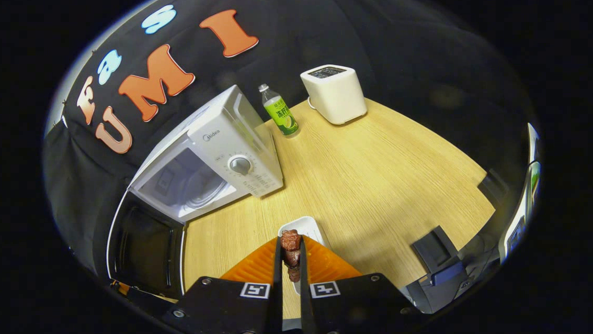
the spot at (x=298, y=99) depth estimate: 67.2 cm
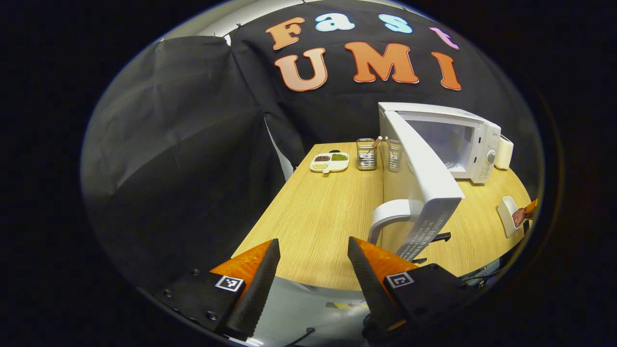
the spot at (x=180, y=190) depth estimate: 46.7 cm
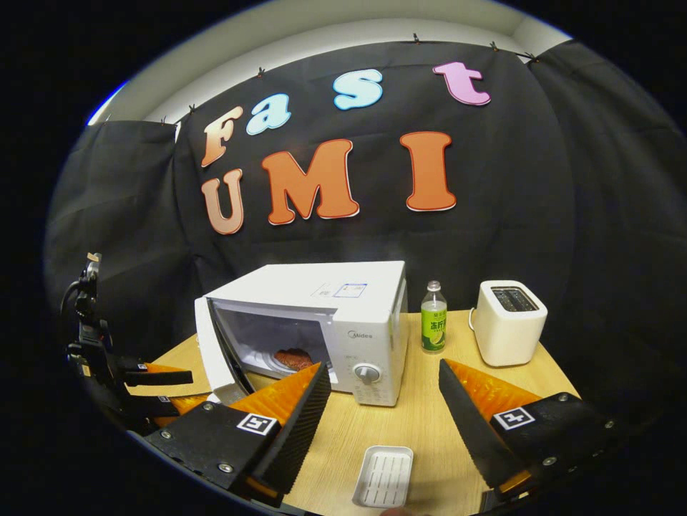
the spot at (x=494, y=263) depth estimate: 59.4 cm
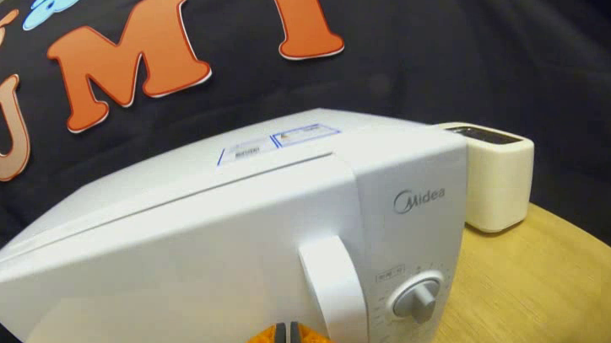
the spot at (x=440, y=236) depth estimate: 13.8 cm
